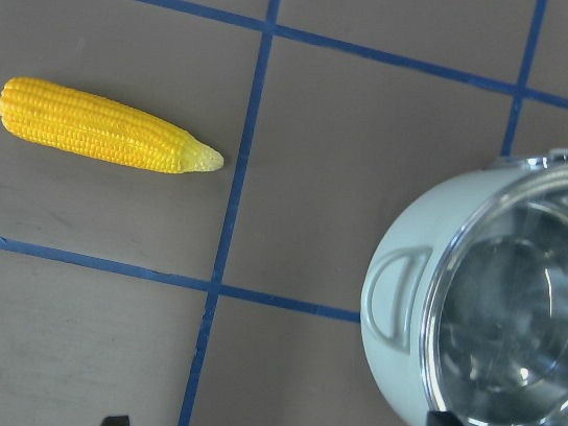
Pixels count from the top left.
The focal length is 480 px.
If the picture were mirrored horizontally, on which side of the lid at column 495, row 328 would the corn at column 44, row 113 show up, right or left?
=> right
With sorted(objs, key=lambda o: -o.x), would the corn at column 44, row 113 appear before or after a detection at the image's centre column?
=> after
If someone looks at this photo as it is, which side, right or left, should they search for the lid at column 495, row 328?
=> right
